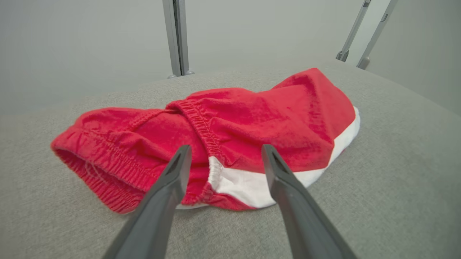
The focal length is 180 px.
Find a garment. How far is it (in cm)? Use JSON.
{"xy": [252, 118], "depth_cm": 17.4}
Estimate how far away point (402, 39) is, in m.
0.808
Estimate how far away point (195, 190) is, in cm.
14.0
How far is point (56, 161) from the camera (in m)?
0.178
